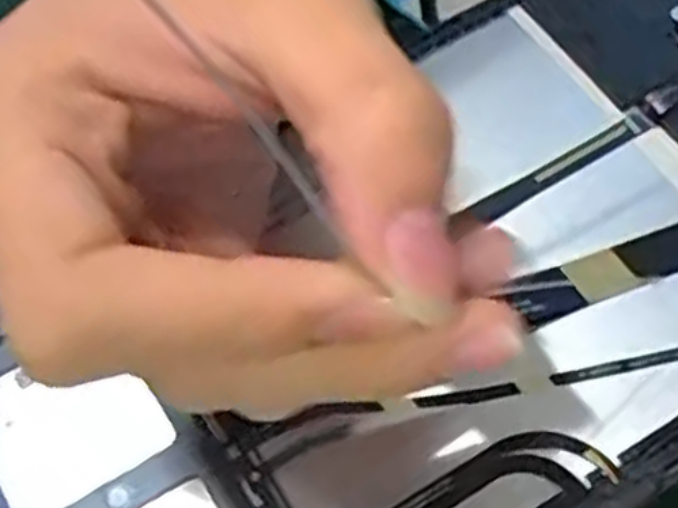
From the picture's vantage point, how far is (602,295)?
24.1 centimetres

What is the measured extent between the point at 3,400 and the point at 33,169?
115mm

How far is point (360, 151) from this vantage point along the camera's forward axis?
0.15m

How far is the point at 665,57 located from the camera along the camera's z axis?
0.907 feet

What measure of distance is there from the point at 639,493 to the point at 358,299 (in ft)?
0.34

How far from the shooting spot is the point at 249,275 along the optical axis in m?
0.14

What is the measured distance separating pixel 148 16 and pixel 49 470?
114 mm

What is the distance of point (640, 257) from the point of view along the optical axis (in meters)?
0.24

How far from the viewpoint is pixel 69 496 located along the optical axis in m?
0.23

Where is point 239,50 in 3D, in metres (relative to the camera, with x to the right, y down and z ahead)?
(-0.017, -0.034, 0.173)

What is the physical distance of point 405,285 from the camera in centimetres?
14.9

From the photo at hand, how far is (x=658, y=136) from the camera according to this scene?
26.4 centimetres

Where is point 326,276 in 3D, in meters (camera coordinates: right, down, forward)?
(-0.002, 0.004, 0.142)

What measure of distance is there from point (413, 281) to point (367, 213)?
0.01 m

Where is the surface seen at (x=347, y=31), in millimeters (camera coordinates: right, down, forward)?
(2, -37, 168)

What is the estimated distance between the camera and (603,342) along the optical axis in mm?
235
